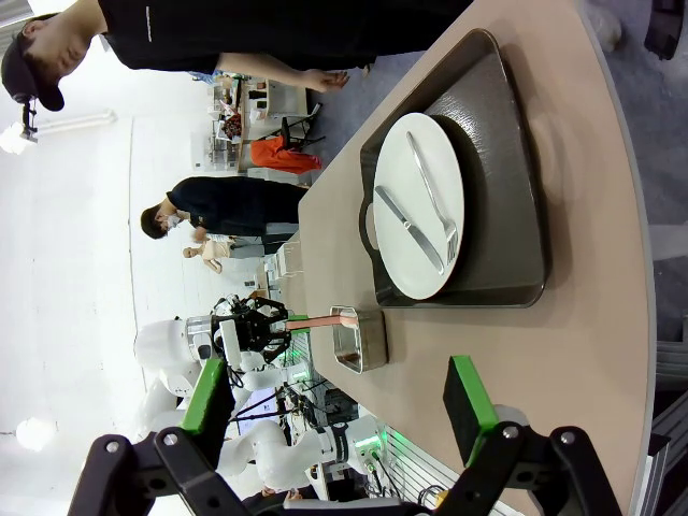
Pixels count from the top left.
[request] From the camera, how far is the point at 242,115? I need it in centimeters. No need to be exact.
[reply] 378 centimeters from the camera.
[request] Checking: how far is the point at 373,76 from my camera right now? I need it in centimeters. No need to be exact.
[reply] It's about 268 centimeters away.
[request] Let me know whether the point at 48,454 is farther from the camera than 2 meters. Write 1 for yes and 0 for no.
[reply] 1
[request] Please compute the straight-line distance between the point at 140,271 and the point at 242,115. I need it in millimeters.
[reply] Somewhere around 2074 millimeters.
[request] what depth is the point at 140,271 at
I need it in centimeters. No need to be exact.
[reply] Roughly 400 centimeters.
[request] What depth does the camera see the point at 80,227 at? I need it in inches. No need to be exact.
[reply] The camera is 146 inches from the point at 80,227.
